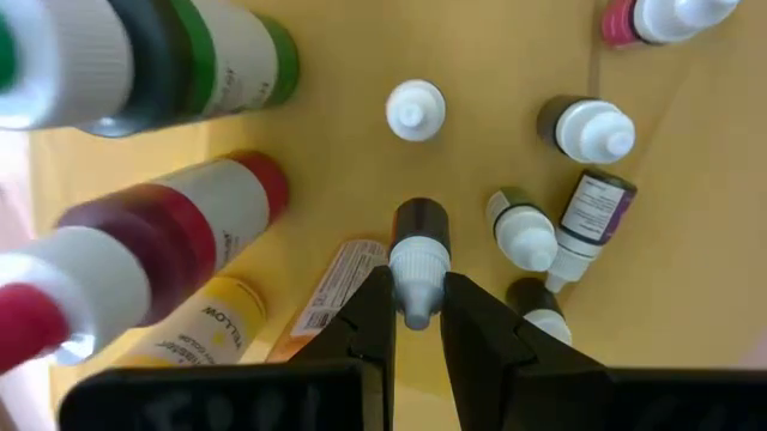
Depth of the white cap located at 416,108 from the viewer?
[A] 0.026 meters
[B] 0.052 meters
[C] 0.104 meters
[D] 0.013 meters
C
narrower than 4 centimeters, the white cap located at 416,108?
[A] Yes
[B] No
A
